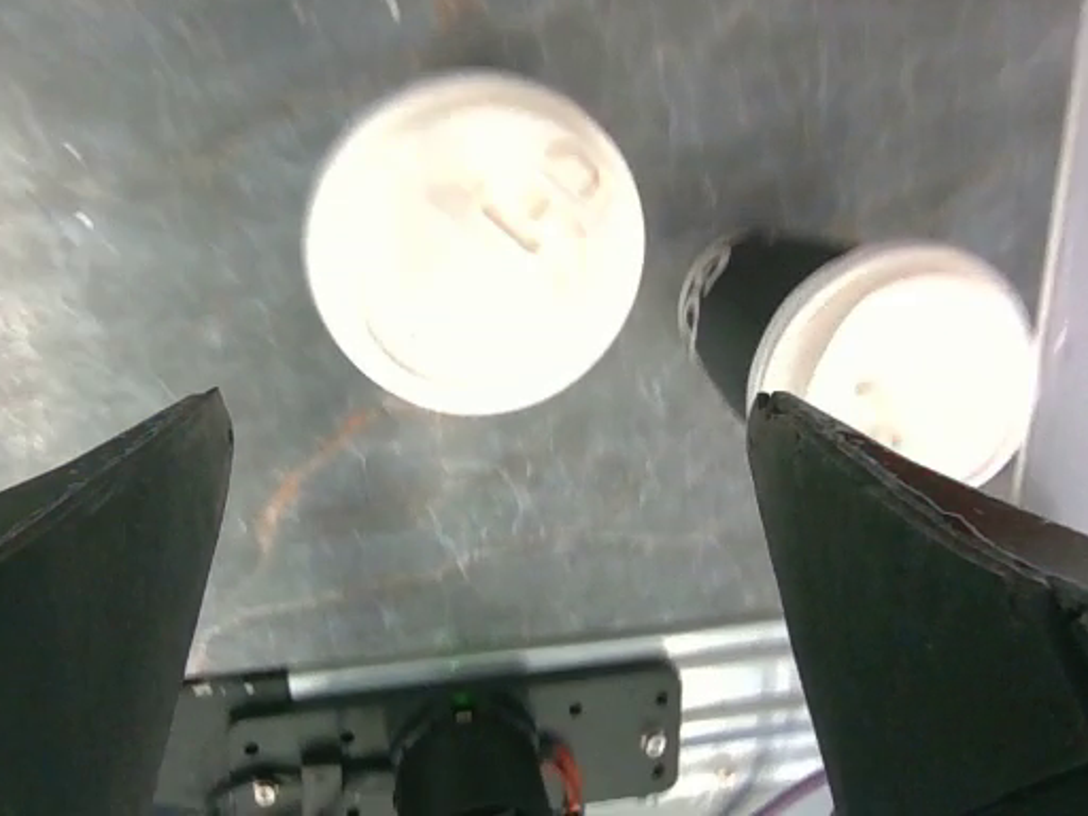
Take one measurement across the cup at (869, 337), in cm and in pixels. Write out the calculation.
True span: about 13.0 cm
Edge pixels: (684, 282), (1036, 388)
Apparent span = sqrt((1036 - 684)^2 + (388 - 282)^2) = 368 px
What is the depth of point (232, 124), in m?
0.328
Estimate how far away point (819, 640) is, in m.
0.118
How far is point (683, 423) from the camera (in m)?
0.390
